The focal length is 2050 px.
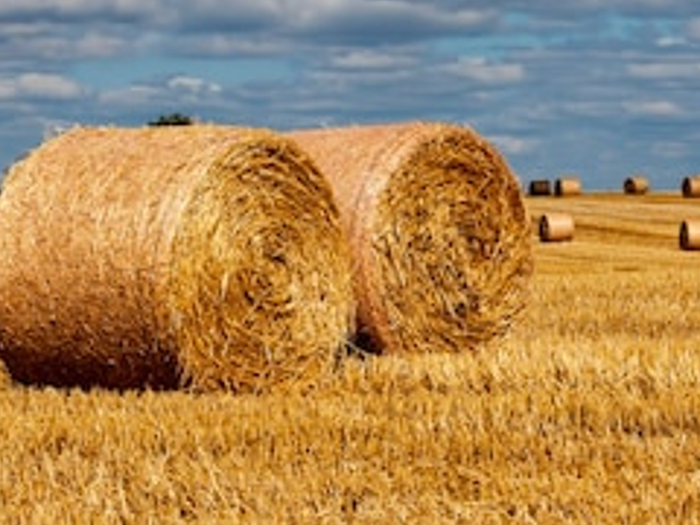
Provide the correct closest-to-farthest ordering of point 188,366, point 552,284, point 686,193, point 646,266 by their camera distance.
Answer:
1. point 188,366
2. point 552,284
3. point 646,266
4. point 686,193

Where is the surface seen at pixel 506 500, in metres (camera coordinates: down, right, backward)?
(1.05, 0.69, -9.08)

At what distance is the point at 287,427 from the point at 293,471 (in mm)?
1588

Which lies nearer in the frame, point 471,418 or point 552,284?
point 471,418

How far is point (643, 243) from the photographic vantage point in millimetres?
40178

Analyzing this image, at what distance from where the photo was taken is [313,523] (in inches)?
323

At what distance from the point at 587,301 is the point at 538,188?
34.2 metres

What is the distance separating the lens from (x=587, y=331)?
18.0 metres

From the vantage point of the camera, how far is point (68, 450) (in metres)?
10.8

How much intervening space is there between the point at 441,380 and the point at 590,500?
17.4ft

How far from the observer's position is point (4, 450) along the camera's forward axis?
1089 centimetres

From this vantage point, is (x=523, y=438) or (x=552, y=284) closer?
(x=523, y=438)

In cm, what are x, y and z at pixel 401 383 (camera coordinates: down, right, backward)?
(86, 36, -1455)

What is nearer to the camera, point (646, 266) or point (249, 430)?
point (249, 430)

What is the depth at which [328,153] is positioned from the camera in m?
17.1

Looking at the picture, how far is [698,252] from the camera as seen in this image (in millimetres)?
38410

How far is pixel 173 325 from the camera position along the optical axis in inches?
549

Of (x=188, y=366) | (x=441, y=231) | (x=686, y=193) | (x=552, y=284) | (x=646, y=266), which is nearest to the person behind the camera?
(x=188, y=366)

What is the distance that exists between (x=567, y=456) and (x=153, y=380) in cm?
455

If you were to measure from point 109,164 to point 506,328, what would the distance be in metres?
4.30

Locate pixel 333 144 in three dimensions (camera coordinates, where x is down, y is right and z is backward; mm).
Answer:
(-991, -135, -17160)

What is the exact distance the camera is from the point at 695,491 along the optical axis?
30.2ft

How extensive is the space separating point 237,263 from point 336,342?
131 centimetres
